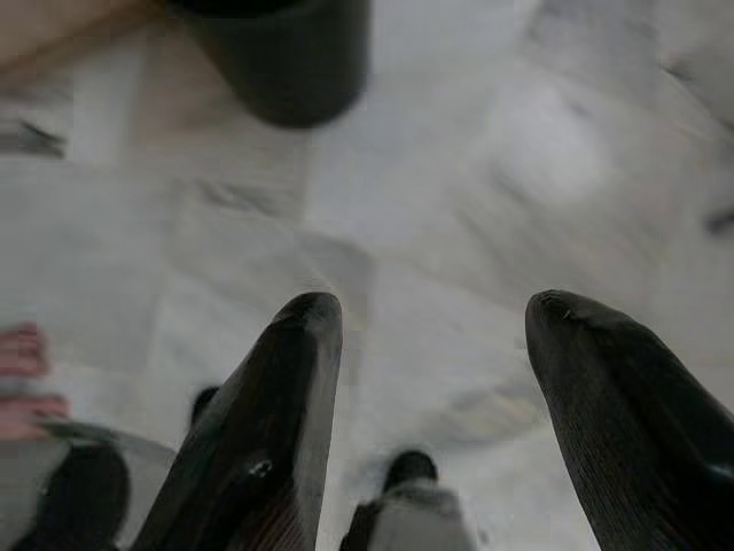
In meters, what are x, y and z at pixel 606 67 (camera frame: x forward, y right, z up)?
(0.816, 0.428, 0.358)

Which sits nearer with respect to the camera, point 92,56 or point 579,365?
point 579,365

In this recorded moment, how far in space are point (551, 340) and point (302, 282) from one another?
63.8cm

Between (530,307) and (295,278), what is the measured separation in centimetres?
62.9

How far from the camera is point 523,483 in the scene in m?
0.64

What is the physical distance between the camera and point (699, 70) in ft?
2.69

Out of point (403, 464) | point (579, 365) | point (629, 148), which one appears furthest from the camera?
point (629, 148)

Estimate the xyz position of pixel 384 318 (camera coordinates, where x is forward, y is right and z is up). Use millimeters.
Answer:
(690, 31, -72)

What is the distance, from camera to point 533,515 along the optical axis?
2.068ft

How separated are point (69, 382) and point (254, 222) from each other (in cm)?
37.4

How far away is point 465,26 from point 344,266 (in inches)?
19.06

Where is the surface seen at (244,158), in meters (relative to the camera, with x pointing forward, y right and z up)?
(0.809, -0.207, 0.193)

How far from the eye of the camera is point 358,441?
65.8cm

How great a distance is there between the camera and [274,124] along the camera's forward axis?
2.678ft

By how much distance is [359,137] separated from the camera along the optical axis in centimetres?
78.3

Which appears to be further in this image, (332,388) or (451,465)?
(451,465)

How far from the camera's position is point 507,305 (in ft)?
2.24

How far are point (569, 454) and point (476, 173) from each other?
69.8cm

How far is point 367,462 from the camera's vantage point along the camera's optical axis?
0.65 metres

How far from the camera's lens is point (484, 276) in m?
0.69

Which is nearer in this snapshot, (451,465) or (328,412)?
(328,412)

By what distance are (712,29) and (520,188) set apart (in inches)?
19.23

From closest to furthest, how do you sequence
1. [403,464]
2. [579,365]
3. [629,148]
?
[579,365], [403,464], [629,148]
